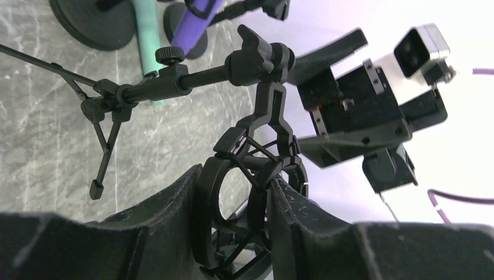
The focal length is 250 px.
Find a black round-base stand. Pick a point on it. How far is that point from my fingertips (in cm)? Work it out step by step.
Where the fingertips would meet: at (236, 171), depth ≈ 14.9 cm
Black round-base stand: at (103, 29), depth ≈ 35.2 cm
Forward = object depth - fingertip depth = 35.2 - 14.9 = 20.3 cm
Right of the fingertips ≈ -19.5 cm
Down from the fingertips ≈ -17.6 cm
Total distance = √(forward² + right² + down²) = √(20.3² + (-19.5)² + (-17.6)²) = 33.2 cm
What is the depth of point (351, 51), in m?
0.30
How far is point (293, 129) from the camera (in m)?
0.75
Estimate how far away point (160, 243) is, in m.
0.07
